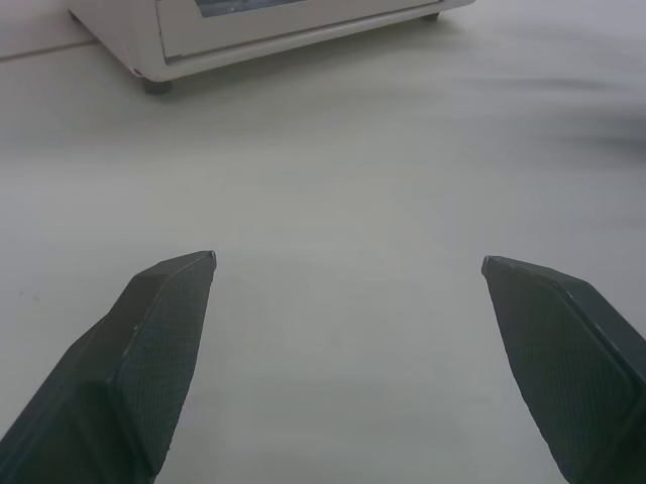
camera-to-point at column 566, row 288 distance - 0.073 metres
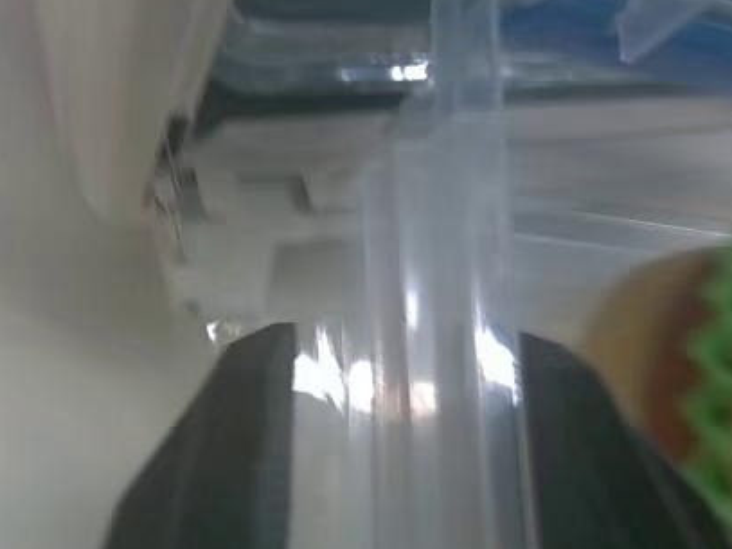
camera-to-point at column 522, row 447 distance - 0.082 metres
